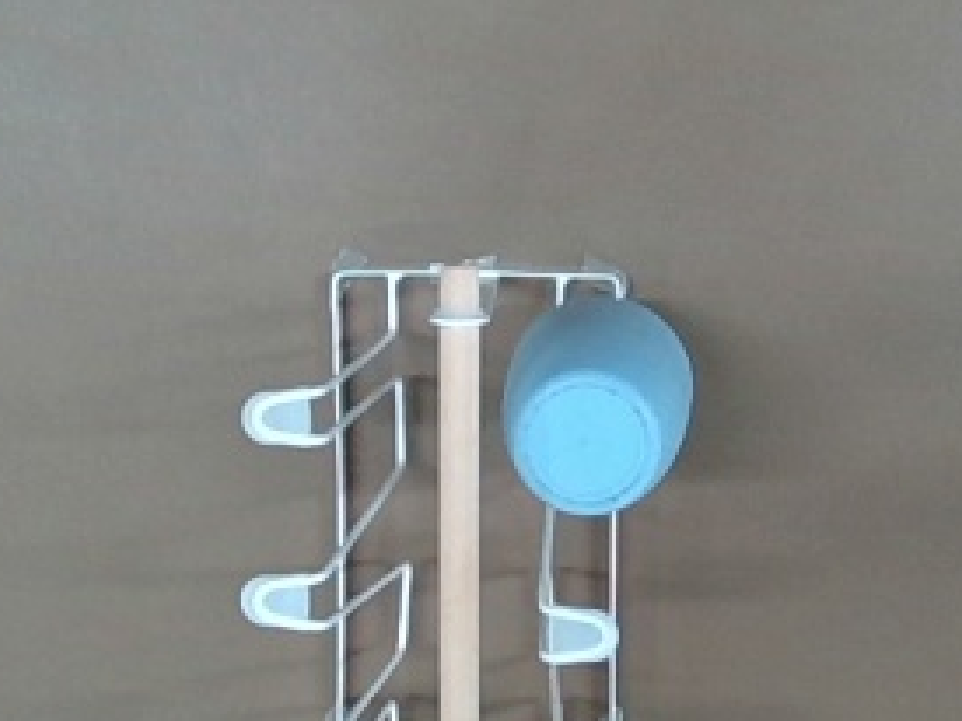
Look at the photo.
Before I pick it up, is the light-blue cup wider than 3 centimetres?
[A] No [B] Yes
B
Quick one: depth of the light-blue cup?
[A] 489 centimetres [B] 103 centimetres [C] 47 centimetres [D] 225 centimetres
C
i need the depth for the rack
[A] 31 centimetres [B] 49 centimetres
B
